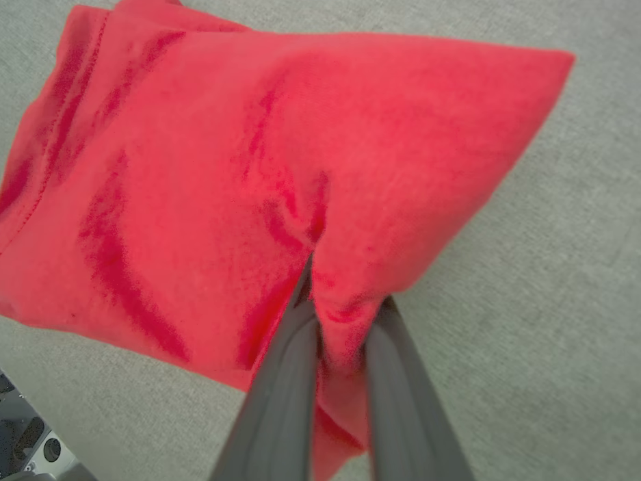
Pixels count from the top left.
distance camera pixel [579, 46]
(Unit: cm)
15.6 centimetres

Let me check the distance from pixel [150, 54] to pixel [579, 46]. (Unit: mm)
219 millimetres

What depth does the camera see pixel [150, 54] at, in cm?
17.3 centimetres

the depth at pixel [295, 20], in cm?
17.9 centimetres

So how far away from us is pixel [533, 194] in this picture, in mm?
146 millimetres

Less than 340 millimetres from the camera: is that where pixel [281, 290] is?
yes

